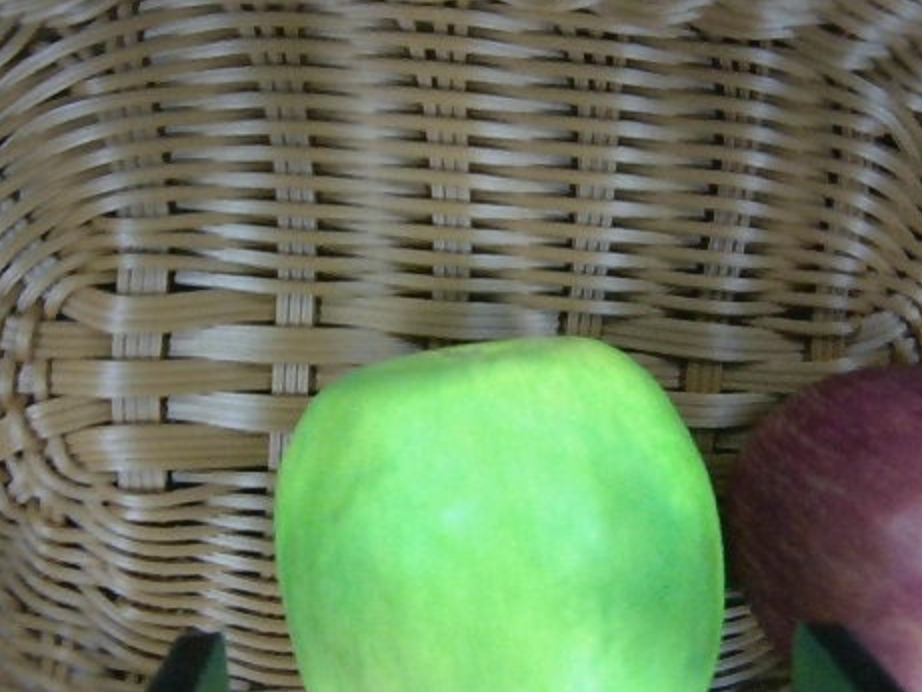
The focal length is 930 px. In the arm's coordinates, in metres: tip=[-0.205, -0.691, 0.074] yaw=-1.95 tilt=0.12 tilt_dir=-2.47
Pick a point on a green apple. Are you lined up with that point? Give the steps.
Green apple: at (501, 569)
Spot straight below the gripper: (504, 648)
Error right in the picture ~ -0.002 m
Error up in the picture ~ 0.020 m
Picture right, in the arm's axes = (cos(yaw), sin(yaw)) = (cos(-1.95), sin(-1.95)) = (-0.370, -0.929)
Picture up, in the arm's axes = (-sin(yaw), cos(yaw)) = (0.929, -0.370)
Move = error right * picture right + error up * picture up = -0.002 * (-0.370, -0.929) + 0.020 * (0.929, -0.370) = (0.019, -0.006) m
Target = tip + move = (-0.205, -0.691) + (0.019, -0.006) = (-0.186, -0.697) m
Distance to move = sqrt(0.019**2 + (-0.006)**2) = 0.01992 m
Lined up (within 0.02 m)? 0.01992 < 0.02, so yes
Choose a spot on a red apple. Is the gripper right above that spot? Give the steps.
Red apple: at (901, 499)
Spot straight below the gripper: (504, 648)
Error right in the picture ~ 0.075 m
Error up in the picture ~ 0.020 m
Picture right, in the arm's axes = (cos(yaw), sin(yaw)) = (cos(-1.95), sin(-1.95)) = (-0.370, -0.929)
Picture up, in the arm's axes = (-sin(yaw), cos(yaw)) = (0.929, -0.370)
Move = error right * picture right + error up * picture up = 0.075 * (-0.370, -0.929) + 0.020 * (0.929, -0.370) = (-0.009, -0.077) m
Target = tip + move = (-0.205, -0.691) + (-0.009, -0.077) = (-0.214, -0.768) m
Distance to move = sqrt((-0.009)**2 + (-0.077)**2) = 0.078 m
Lined up (within 0.02 m)? 0.078 >= 0.02, so no
